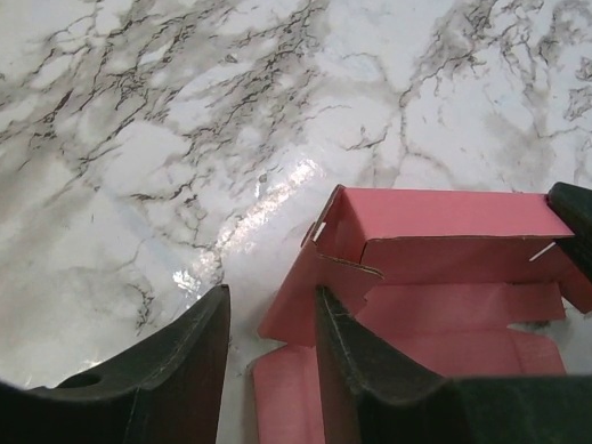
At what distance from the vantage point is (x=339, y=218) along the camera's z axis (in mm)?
147

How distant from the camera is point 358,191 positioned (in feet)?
0.472

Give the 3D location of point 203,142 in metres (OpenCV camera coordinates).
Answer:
(-0.045, -0.039, 0.219)

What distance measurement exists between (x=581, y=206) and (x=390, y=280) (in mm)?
83

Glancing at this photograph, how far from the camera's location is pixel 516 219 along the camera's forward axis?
0.152 meters

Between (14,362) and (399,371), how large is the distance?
0.509 feet

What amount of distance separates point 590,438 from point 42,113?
22.7 cm

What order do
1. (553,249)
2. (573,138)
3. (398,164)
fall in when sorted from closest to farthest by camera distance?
(553,249) → (398,164) → (573,138)

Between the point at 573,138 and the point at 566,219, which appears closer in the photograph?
the point at 566,219

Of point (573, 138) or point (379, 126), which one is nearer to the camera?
point (379, 126)

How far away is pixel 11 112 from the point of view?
197 mm

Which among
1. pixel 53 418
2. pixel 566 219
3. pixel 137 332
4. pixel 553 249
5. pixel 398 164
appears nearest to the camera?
pixel 53 418

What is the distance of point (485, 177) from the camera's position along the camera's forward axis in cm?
26.3

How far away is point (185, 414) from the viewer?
0.272ft

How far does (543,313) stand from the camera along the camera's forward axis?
232 millimetres

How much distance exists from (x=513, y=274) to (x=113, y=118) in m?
0.212

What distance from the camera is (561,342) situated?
24.0 centimetres

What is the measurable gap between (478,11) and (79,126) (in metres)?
0.268

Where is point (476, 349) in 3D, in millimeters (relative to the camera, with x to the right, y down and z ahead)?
(88, 63, 217)

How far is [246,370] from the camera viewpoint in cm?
18.8

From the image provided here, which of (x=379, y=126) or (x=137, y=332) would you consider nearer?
(x=137, y=332)

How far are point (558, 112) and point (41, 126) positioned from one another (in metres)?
0.308

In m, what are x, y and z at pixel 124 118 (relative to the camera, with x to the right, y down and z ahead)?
(-0.081, -0.049, 0.211)
